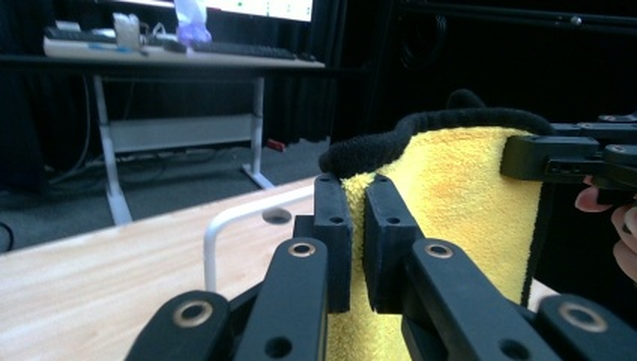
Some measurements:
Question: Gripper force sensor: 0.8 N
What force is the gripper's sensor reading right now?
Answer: The gripper force sensor reads 0.8 N.

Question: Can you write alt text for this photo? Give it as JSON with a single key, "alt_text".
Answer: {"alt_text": "Black gripper jaws hold a fuzzy yellow cloth with a dark edge above a light wooden table, with a desk in the background."}

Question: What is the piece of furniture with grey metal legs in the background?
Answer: It is a desk.

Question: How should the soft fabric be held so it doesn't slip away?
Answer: Pinch it firmly near an edge.

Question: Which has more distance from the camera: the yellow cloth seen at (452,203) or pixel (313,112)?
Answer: pixel (313,112)

